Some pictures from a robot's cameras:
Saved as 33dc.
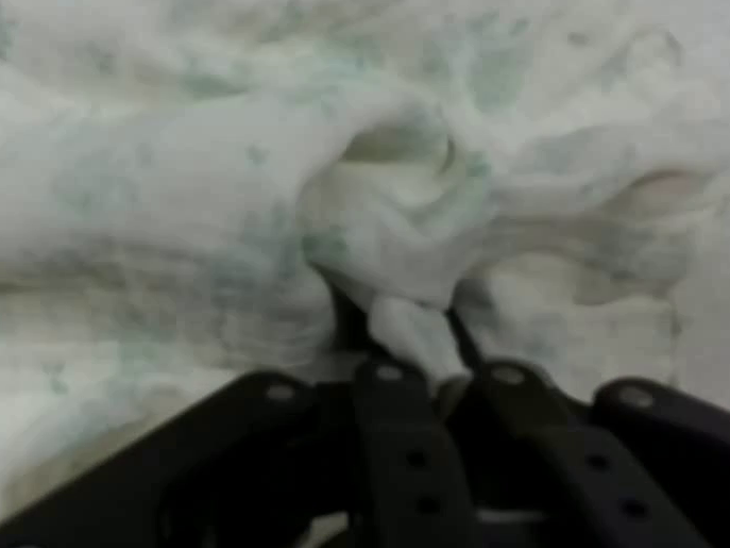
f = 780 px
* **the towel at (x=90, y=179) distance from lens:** 14 cm.
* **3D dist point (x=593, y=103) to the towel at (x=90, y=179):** 10 cm.
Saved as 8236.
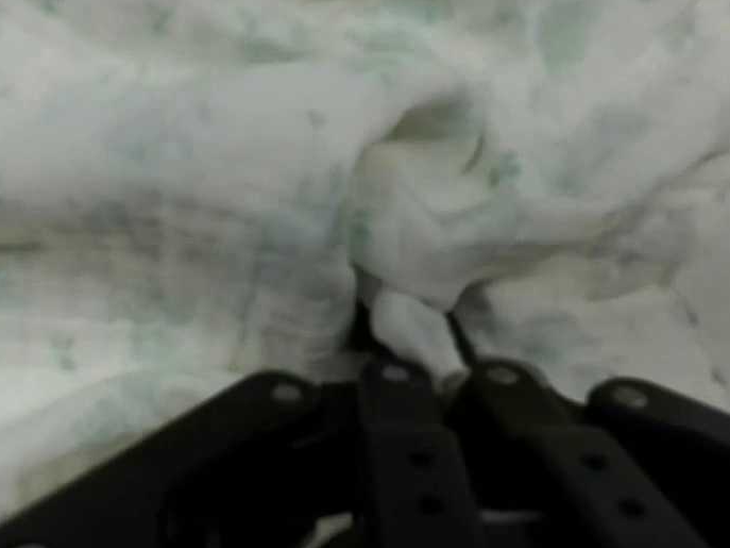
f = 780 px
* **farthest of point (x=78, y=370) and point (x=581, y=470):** Point (x=78, y=370).
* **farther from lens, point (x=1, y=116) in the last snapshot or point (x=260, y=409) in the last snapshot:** Point (x=1, y=116) in the last snapshot.
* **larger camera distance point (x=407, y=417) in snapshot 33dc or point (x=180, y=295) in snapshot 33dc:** Point (x=180, y=295) in snapshot 33dc.
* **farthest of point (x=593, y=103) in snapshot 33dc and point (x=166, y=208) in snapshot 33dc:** Point (x=593, y=103) in snapshot 33dc.
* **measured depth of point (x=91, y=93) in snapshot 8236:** 14 cm.
